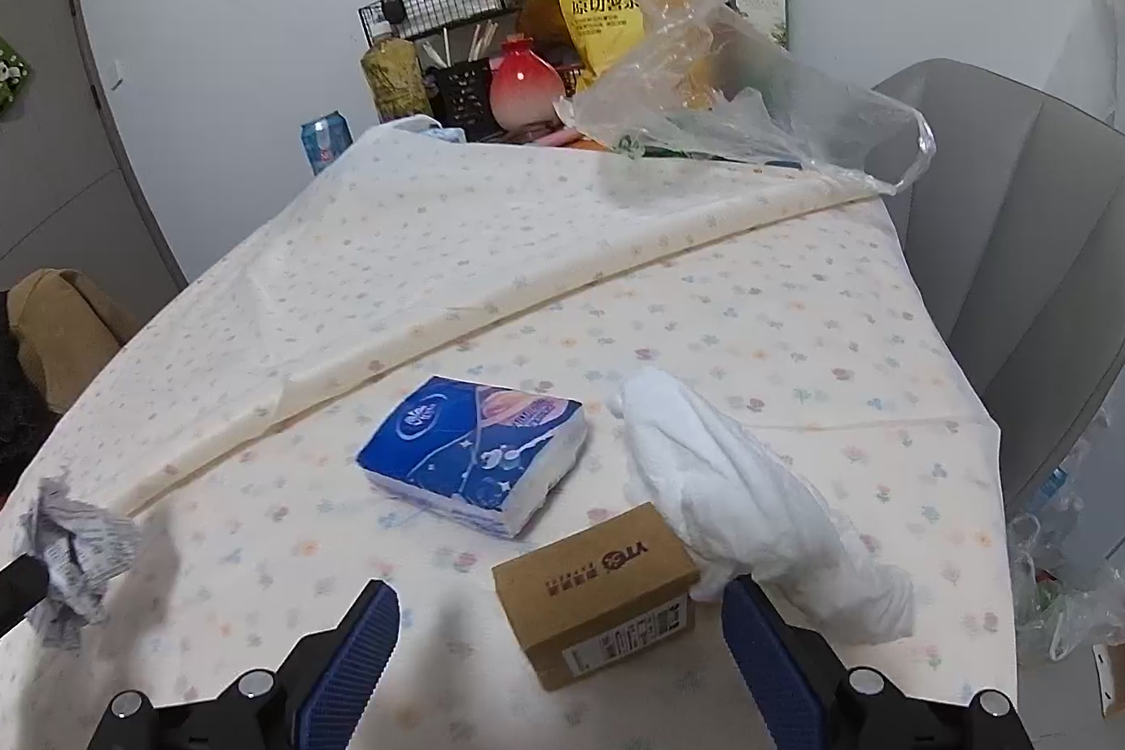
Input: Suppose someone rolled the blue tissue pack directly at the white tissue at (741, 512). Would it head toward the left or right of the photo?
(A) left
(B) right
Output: B
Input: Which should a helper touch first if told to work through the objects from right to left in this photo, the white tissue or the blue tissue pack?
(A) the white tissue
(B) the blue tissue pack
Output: A
